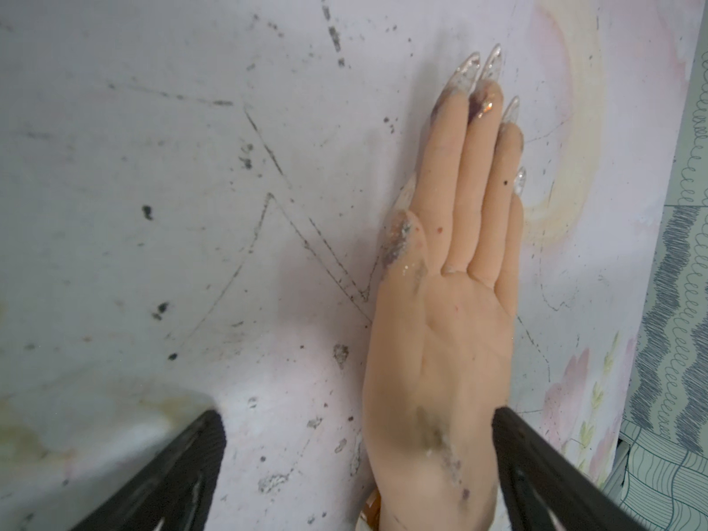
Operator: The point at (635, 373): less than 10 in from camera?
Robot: nope
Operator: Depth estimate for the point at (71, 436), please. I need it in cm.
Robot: 7.4
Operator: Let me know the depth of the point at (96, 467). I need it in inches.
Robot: 3.1
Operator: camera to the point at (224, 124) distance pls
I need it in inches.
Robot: 3.2
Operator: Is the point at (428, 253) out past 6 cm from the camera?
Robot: yep
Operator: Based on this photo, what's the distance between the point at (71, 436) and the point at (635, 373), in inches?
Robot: 27.9
